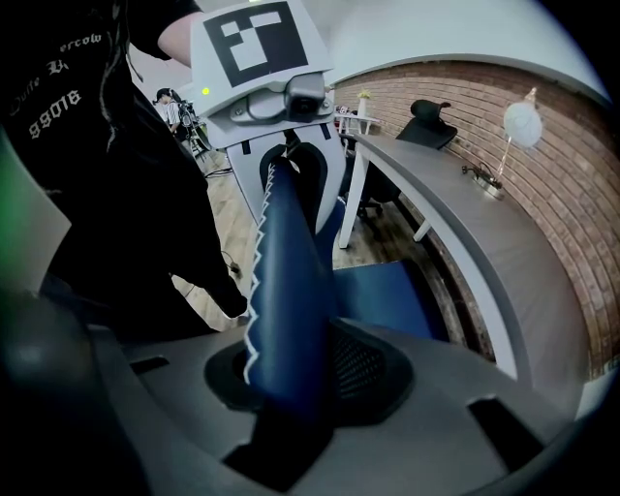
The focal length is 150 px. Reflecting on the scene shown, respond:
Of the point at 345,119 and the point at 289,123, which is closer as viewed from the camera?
the point at 289,123

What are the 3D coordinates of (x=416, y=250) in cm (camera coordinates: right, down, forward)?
(88.1, 4.1, 104.0)

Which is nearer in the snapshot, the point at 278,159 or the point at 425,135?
the point at 278,159

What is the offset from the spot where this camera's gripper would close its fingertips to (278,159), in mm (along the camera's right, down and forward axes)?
(-22, -136, 20)

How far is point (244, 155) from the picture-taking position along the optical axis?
102mm

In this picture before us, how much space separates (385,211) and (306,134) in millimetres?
1476

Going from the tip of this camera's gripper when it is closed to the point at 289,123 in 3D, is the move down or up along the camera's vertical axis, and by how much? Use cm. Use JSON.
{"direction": "up", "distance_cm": 15.1}

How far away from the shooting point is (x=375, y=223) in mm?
1231

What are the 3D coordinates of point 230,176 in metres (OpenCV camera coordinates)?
(-1.165, -1.018, 1.894)

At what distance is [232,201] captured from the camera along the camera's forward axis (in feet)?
4.846

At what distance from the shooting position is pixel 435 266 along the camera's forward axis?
3.067 feet

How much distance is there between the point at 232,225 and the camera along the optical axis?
1230mm

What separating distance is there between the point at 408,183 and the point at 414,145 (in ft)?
1.430

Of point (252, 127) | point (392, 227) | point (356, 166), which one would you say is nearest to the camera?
point (252, 127)

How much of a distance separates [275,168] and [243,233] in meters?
1.166

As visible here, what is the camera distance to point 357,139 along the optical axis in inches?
19.91

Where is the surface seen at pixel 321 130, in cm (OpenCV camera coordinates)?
(1.1, -9.8, 10.5)

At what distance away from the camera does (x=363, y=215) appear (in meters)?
1.087

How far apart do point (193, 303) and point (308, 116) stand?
1.132m

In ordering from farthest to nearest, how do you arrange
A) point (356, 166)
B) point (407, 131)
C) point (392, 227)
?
1. point (392, 227)
2. point (407, 131)
3. point (356, 166)

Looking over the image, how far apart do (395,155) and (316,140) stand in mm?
384

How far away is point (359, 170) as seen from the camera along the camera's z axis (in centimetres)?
61.1

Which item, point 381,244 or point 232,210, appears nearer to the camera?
point 381,244

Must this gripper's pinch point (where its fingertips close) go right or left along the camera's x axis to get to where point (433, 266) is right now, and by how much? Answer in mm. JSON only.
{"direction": "right", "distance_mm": 987}

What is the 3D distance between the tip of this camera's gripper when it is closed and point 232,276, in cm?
96.3

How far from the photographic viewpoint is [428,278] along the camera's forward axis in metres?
0.880

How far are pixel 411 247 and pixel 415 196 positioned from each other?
3.259ft
